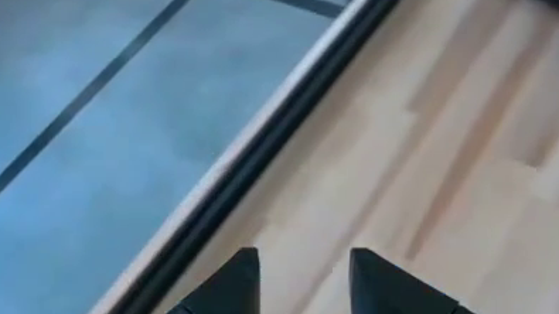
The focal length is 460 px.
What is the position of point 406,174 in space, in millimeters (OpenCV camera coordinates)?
(100, 14, 363)

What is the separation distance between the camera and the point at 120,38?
6.486ft

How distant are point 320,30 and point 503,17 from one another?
1.344m

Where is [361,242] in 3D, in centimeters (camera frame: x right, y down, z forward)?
(6.1, 6.4, 33.9)

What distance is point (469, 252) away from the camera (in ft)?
1.049

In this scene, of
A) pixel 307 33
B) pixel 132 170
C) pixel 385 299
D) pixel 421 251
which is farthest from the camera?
pixel 307 33

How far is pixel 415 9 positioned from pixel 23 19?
2.298m

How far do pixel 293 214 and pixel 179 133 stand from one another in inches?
50.81

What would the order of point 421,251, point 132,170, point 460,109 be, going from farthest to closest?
point 132,170 → point 460,109 → point 421,251

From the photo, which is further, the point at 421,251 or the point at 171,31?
the point at 171,31

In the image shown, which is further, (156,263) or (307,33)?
(307,33)

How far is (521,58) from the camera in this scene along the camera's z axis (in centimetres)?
40.2

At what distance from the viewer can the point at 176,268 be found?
351 mm

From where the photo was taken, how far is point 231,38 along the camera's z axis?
1819mm

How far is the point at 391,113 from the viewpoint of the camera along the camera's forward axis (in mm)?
398

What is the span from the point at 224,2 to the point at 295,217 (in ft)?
5.768

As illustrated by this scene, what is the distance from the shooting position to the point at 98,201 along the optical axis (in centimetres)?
150.5

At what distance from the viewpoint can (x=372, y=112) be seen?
403 mm

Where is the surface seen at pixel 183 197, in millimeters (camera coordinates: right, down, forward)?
(-305, 129, 1439)

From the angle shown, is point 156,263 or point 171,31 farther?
point 171,31

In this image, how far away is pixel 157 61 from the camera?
1839mm

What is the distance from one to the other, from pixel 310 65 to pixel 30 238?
1.400 metres

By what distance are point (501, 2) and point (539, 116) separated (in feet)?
0.444
